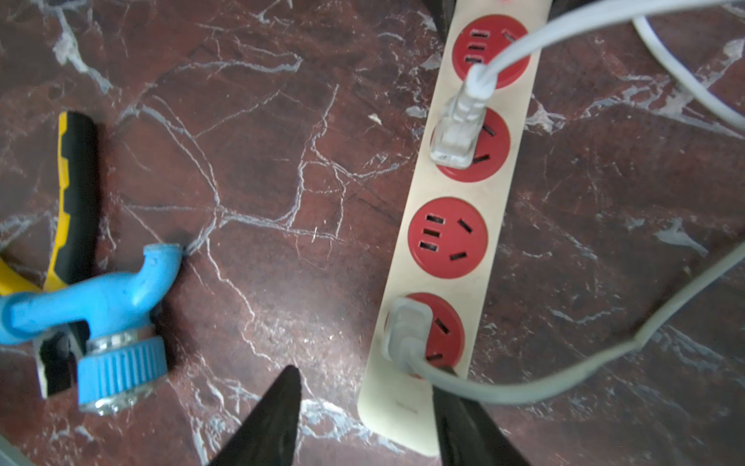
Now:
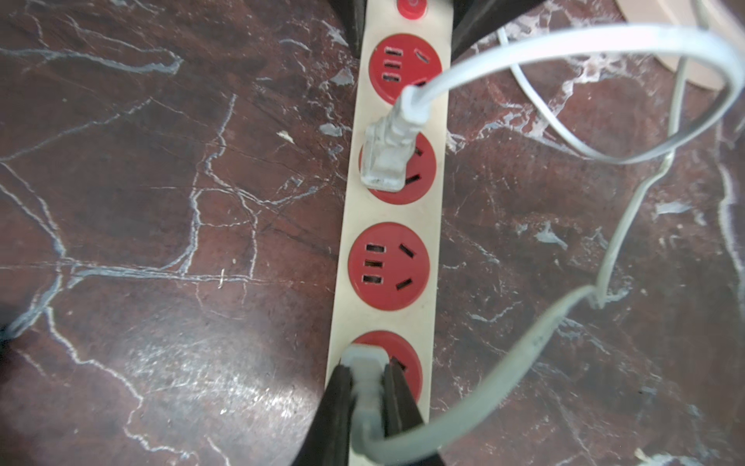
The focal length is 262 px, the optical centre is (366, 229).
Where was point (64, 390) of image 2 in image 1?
[211, 296]
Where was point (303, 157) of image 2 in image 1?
[388, 137]
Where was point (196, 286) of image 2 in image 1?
[296, 238]
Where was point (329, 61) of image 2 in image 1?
[421, 48]
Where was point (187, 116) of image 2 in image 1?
[302, 104]
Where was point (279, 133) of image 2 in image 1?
[370, 116]
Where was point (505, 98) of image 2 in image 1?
[626, 70]
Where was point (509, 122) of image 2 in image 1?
[629, 98]
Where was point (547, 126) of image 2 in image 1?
[691, 100]
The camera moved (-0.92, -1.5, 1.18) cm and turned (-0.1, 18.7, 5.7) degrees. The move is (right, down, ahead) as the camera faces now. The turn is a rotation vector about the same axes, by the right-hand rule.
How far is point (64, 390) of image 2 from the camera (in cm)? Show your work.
Same point in image 1: (211, 296)
Lens distortion: small, but non-square pixels can throw off triangulation
Estimated depth ≈ 11.9 cm
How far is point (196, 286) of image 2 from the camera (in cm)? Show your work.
Same point in image 1: (296, 238)
Lens distortion: small
Corrected for the turn = (296, 238) rotated by (0.1, -18.7, -5.7) degrees = (193, 252)
Shift in y = 252 - 286 = -34 px
Pixels from centre = 252 - 229 = 23 px
Depth = (focal length * move down - pixels from centre * move ahead) / shift = (262 * (-1.5) - 23 * 1.18) / (-34) = (-393 - 27.14) / (-34) = -420.14 / (-34) = 12.4 cm
